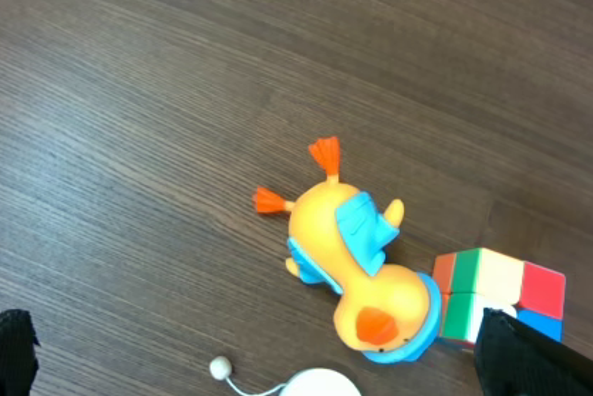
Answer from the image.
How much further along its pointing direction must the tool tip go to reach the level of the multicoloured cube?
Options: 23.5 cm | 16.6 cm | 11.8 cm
11.8 cm
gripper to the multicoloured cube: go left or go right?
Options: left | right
right
